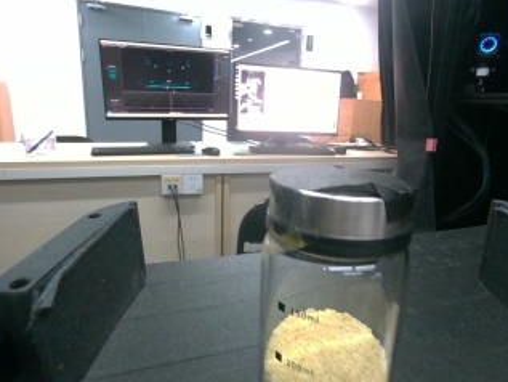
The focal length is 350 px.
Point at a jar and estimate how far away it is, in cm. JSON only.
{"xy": [340, 209], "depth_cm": 11.0}
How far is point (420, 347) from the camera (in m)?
0.200
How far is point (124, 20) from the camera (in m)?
3.785
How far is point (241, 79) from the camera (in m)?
1.717
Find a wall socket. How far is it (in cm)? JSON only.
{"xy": [186, 182], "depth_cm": 144.5}
